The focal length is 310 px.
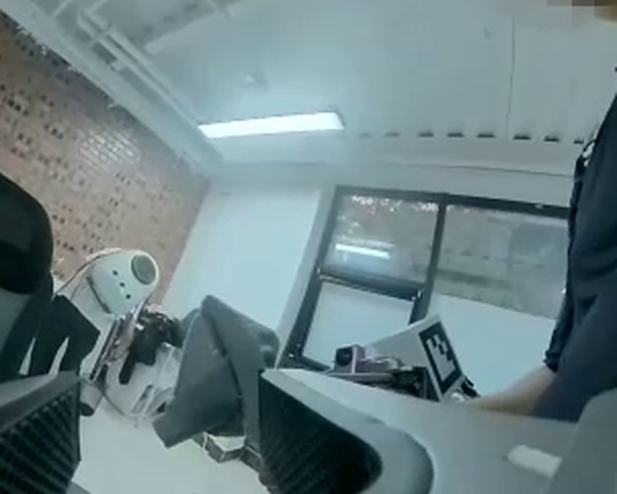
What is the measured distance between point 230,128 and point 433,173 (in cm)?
175.7

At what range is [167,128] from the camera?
8.776ft

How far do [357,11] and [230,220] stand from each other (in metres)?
2.195

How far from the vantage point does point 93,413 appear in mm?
1817

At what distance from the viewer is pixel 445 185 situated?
2824 mm

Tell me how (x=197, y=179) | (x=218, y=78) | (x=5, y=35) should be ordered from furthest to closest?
(x=197, y=179), (x=218, y=78), (x=5, y=35)

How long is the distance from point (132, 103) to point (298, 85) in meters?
1.463

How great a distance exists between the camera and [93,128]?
203.0cm

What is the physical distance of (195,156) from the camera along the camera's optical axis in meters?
3.068

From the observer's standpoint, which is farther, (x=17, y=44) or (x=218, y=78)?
(x=218, y=78)

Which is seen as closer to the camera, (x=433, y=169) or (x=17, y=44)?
(x=17, y=44)

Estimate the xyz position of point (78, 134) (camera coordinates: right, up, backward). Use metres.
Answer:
(-1.777, 0.942, -1.916)

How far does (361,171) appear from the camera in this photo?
9.879ft

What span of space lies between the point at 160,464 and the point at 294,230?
216.5 cm

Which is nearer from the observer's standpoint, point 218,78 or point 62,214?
point 62,214

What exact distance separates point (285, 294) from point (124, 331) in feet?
4.876

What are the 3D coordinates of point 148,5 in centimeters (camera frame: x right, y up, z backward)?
(-98.9, 178.9, -166.5)

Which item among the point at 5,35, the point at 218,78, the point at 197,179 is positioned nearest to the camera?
the point at 5,35

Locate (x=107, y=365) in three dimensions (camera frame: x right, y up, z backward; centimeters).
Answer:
(-169.1, -112.9, -227.3)

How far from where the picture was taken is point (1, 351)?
35.5 centimetres

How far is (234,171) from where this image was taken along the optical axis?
11.099 ft

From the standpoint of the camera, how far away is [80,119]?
191.4cm

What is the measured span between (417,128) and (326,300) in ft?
5.378
